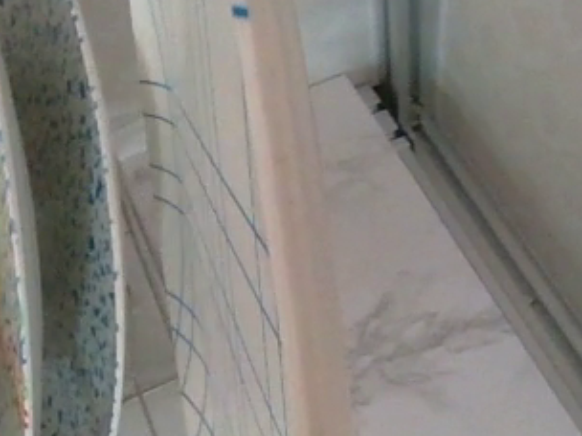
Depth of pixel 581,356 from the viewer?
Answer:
That's 44.8 cm.
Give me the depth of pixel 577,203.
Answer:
42.8 cm from the camera.
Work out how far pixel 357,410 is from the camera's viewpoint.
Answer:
Pixel 357,410 sits about 41.6 cm away.
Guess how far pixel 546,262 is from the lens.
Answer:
Pixel 546,262 sits about 49.2 cm away.
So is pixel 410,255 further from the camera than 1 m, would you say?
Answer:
no
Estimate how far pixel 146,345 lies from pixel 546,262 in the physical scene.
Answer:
That's roughly 26.4 cm.
